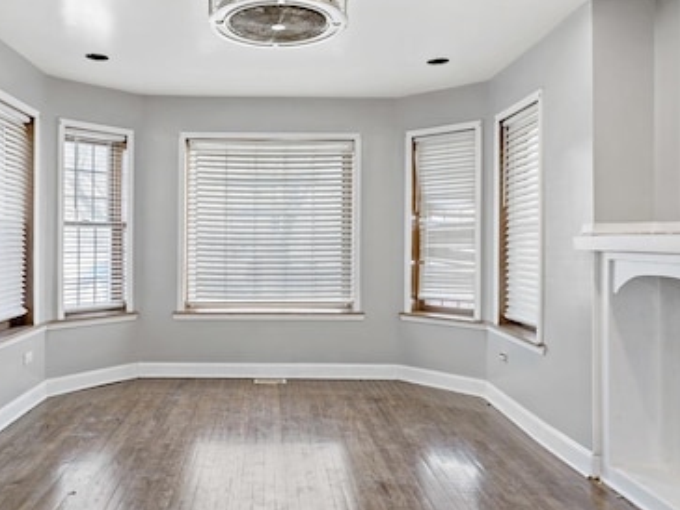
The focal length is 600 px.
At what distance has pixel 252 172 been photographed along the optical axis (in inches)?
213

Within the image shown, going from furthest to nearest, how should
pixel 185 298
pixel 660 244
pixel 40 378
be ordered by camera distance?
pixel 185 298 → pixel 40 378 → pixel 660 244

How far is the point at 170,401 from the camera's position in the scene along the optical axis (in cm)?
462

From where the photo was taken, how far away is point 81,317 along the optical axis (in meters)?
4.83

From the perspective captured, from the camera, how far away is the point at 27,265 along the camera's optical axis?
4323 millimetres

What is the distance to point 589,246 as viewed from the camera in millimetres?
3393

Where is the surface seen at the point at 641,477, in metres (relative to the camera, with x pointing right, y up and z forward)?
(1.48, -1.10, 3.20)

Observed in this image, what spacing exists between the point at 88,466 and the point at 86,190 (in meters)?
2.47

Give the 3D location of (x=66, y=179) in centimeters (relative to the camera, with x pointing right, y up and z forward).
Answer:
(-226, 62, 468)

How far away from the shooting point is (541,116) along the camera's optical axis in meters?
3.99

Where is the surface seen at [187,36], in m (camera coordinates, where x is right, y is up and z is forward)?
(-0.98, 1.40, 3.70)

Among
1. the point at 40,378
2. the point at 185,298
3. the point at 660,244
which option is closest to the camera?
the point at 660,244

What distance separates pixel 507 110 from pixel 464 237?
44.6 inches

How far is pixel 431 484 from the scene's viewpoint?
128 inches

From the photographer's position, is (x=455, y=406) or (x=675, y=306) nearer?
(x=675, y=306)

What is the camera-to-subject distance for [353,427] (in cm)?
416

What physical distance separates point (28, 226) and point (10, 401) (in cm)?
129

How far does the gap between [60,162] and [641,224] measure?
13.4ft

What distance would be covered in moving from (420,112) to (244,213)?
5.92ft

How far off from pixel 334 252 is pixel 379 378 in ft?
3.99

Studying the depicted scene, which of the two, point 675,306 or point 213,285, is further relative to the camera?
point 213,285

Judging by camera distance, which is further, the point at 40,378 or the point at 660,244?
the point at 40,378

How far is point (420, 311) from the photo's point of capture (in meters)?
5.50
